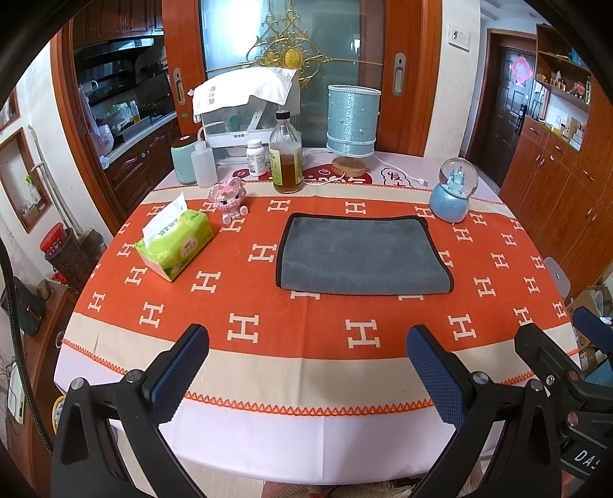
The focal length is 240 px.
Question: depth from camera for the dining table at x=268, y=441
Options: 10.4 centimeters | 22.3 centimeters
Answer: 22.3 centimeters

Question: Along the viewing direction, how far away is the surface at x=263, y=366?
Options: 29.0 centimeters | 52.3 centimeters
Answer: 29.0 centimeters

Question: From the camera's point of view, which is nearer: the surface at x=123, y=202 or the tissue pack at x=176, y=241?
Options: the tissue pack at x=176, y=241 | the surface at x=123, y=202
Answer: the tissue pack at x=176, y=241

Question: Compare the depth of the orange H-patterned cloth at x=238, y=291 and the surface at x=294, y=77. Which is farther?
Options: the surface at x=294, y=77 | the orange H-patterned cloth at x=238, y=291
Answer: the surface at x=294, y=77

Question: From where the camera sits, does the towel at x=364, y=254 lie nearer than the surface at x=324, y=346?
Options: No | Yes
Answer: No

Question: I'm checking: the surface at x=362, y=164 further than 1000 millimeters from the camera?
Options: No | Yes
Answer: No

